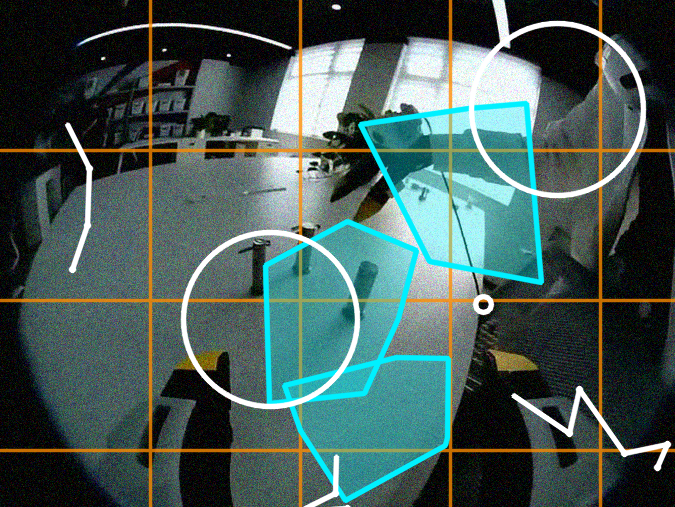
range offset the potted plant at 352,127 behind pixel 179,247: 60cm.
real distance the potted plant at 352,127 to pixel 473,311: 87cm.
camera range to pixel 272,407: 13cm.
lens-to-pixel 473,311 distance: 31cm.
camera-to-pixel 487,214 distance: 205cm.
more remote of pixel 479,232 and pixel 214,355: Pixel 479,232.
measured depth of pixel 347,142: 81cm.
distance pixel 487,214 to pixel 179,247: 252cm.
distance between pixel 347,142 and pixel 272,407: 89cm.
